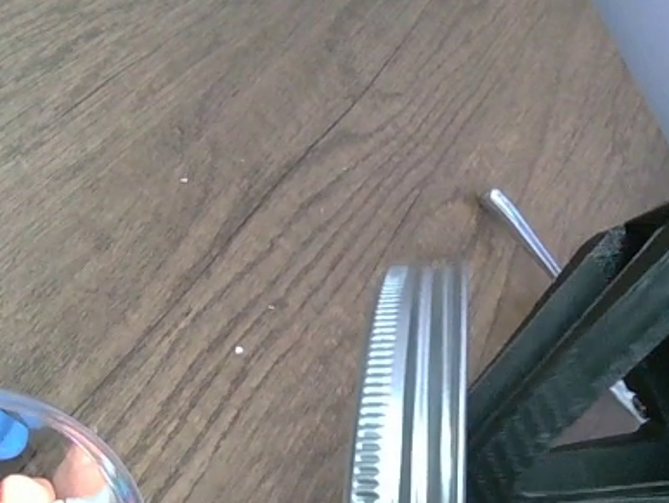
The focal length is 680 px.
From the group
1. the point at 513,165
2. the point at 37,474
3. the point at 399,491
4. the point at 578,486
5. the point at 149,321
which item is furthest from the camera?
the point at 513,165

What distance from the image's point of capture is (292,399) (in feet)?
0.967

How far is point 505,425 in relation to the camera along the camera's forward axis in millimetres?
116

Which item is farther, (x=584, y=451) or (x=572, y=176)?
(x=572, y=176)

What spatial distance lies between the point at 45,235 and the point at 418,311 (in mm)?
195

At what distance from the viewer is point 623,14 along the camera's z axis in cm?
55.1

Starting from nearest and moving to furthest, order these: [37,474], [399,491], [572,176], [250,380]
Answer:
[399,491] → [37,474] → [250,380] → [572,176]

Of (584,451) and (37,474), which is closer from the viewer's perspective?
(584,451)

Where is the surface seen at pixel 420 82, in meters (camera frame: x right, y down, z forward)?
(0.047, -0.091, 0.374)

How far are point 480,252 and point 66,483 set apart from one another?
0.802 ft

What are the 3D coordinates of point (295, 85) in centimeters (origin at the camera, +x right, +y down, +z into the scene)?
(-1.8, -7.6, 32.3)

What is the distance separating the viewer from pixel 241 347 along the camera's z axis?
0.933 ft

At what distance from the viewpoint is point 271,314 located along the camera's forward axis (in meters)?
0.296

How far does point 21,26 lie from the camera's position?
0.254 m

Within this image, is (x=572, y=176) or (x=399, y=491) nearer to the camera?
(x=399, y=491)

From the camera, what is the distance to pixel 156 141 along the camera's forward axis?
27.7 centimetres

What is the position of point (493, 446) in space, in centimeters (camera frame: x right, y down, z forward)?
(2.8, 3.4, 11.6)

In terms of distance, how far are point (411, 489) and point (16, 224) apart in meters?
0.208

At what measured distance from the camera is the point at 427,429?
0.077 meters

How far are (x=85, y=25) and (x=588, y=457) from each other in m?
0.237

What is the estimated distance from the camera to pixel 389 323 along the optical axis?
87 millimetres

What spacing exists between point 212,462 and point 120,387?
0.158 feet

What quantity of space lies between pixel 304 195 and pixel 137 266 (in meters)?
0.086
